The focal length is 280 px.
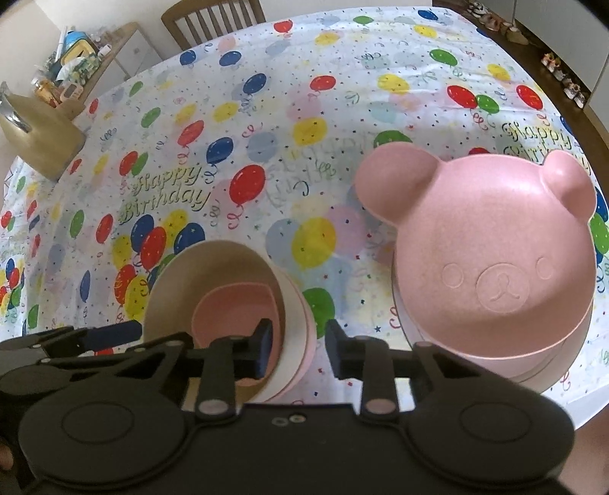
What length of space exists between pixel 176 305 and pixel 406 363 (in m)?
0.152

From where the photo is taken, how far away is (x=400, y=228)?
0.639 ft

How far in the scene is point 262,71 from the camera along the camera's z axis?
1.244 ft

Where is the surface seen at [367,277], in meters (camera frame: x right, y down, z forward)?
(0.060, 0.015, 0.243)

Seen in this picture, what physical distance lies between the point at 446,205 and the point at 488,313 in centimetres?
9.5

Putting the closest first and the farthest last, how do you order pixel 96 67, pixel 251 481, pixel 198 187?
pixel 251 481 → pixel 198 187 → pixel 96 67

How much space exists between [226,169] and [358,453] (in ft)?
1.082

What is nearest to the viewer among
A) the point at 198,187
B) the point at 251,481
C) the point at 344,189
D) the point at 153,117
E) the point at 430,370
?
the point at 251,481

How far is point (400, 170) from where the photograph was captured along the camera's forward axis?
0.677 feet

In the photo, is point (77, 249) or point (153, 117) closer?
point (77, 249)

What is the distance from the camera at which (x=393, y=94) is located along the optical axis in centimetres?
30.4

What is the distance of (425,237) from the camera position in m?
0.206

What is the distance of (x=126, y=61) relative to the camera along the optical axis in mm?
745

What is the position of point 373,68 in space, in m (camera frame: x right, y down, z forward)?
(0.108, -0.274, 0.329)

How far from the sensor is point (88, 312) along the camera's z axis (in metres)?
0.309

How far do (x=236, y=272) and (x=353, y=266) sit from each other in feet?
0.376

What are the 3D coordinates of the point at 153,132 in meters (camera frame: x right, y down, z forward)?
(-0.243, -0.213, 0.395)

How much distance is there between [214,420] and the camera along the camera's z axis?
0.168 feet

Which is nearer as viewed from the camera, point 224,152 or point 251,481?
point 251,481

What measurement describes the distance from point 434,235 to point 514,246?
0.261 ft

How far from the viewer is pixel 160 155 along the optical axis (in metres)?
0.365

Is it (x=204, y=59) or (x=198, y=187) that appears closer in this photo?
(x=198, y=187)
